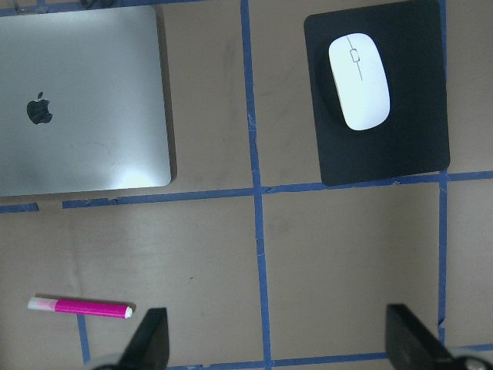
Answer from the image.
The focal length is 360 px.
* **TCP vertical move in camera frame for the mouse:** Up.
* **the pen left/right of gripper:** Left.
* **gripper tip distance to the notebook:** 386 millimetres.
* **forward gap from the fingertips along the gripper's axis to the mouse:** 267 millimetres.
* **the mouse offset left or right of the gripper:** 115 millimetres right.
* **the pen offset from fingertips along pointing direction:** 297 millimetres.
